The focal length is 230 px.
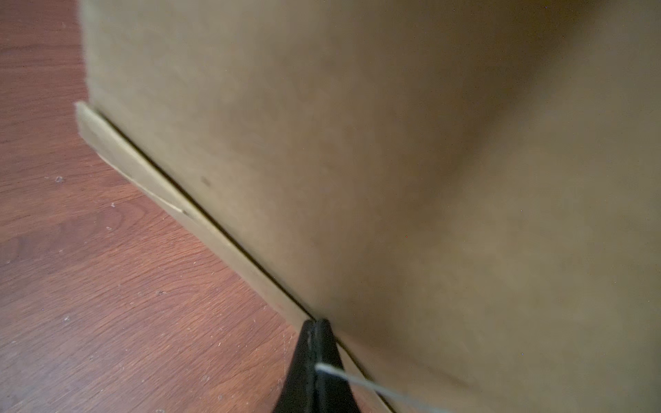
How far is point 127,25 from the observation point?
0.05 m

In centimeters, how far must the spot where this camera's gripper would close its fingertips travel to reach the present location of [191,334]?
14.6

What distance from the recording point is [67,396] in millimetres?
146

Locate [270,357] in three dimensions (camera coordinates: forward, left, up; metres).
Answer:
(0.203, 0.042, -0.126)

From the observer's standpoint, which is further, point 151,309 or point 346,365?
point 151,309

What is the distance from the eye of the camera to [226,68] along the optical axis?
0.146 feet

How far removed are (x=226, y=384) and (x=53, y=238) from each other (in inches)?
6.61

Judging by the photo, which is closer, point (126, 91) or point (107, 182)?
point (126, 91)

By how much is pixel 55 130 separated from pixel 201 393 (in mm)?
246

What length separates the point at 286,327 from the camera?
21.9 centimetres

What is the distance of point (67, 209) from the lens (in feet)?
0.61

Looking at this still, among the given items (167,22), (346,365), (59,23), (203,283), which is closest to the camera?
(167,22)

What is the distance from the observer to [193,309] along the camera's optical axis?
0.638 feet

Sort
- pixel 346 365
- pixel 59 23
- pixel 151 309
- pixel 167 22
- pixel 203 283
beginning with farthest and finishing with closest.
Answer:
pixel 59 23 → pixel 203 283 → pixel 151 309 → pixel 346 365 → pixel 167 22

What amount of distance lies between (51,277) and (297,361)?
207 millimetres

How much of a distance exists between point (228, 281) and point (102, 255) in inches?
3.86

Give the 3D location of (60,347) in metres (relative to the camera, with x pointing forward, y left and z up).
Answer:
(0.154, 0.172, -0.090)

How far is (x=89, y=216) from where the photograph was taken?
190mm

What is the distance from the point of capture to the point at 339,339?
0.314 feet

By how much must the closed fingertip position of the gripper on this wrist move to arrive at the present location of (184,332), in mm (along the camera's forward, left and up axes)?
(90, 108, -46)

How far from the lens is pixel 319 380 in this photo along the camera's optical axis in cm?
6.5

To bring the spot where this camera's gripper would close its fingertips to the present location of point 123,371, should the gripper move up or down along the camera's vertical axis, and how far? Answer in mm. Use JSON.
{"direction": "down", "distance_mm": 59}

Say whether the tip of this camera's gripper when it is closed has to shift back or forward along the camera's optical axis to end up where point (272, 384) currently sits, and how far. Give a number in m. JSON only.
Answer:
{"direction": "forward", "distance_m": 0.100}

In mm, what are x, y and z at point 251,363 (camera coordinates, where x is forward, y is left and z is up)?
(195, 57, -126)

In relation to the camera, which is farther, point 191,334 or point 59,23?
point 59,23

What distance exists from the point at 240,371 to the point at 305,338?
0.492 feet

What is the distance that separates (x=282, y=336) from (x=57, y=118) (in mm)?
278
